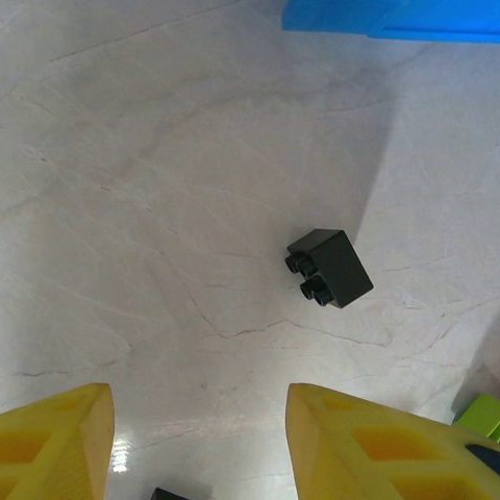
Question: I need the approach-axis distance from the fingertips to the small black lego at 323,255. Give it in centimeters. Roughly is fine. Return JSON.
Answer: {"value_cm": 10}

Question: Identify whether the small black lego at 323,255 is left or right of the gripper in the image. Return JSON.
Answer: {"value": "right"}

